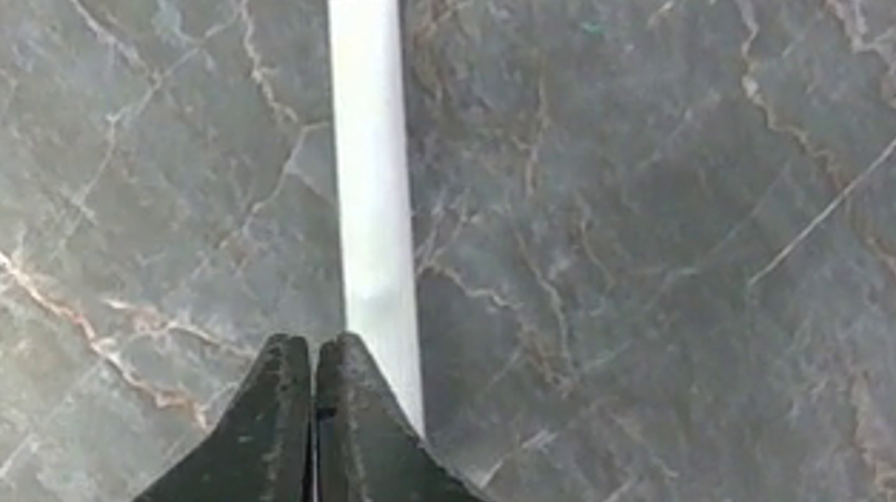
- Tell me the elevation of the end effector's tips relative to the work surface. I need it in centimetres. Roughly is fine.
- The drop is 2 centimeters.
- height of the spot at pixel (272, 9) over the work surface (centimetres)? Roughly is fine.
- It's 0 centimeters up.
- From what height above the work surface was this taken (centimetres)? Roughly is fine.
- It's 16 centimeters up.
